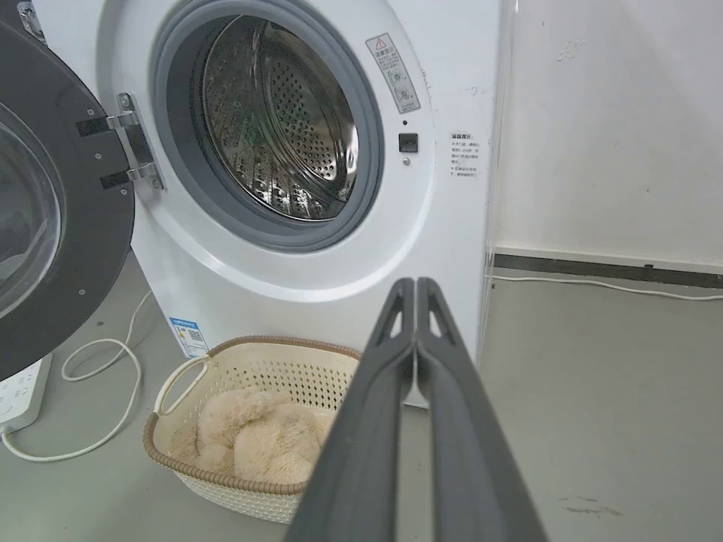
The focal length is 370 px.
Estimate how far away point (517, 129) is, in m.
0.860
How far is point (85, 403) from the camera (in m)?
0.722
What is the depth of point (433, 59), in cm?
37.0
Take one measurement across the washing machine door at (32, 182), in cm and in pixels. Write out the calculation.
True span ~ 41.8 cm
Endpoints: (32, 33), (32, 363)
Apparent span = 363 - 33 = 330 px
